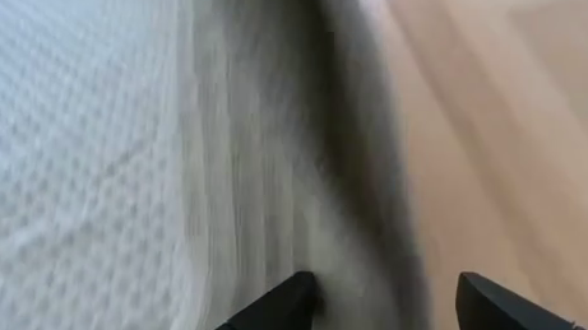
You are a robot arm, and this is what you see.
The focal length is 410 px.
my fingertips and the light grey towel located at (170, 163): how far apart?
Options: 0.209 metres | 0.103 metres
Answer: 0.103 metres
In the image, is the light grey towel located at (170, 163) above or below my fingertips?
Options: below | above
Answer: above
